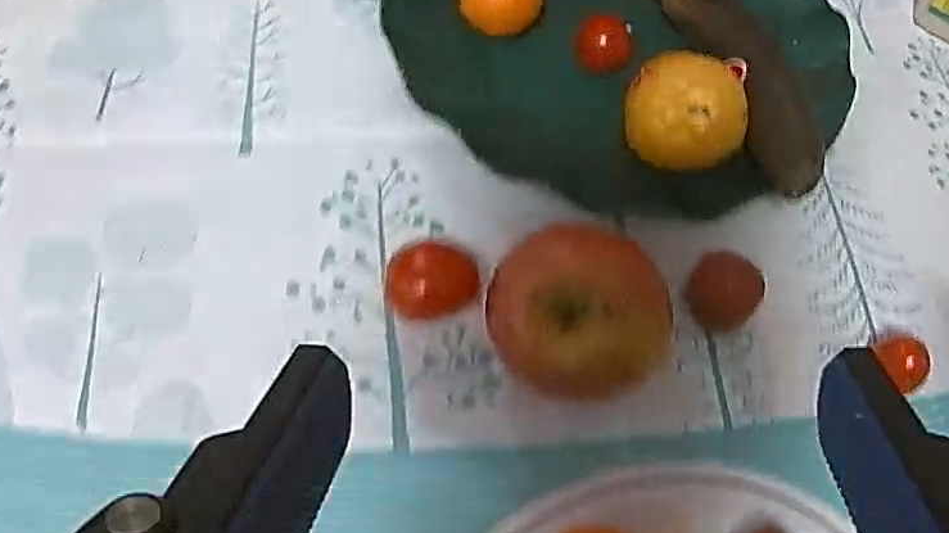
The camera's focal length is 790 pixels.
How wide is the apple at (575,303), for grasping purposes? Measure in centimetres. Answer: 6.5 centimetres
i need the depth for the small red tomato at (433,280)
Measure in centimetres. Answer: 29.2 centimetres
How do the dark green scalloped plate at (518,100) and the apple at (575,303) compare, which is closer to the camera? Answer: the apple
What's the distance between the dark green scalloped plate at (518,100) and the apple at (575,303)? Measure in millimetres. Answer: 134 millimetres
